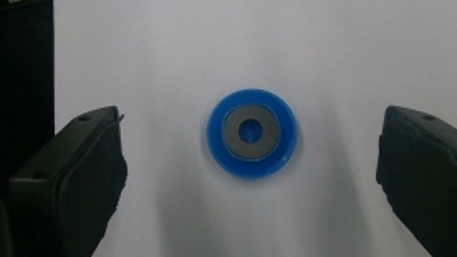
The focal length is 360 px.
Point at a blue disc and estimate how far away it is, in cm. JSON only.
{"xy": [250, 128], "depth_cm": 11.8}
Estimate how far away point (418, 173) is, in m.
0.079
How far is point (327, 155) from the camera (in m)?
0.119
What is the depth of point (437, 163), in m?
0.073
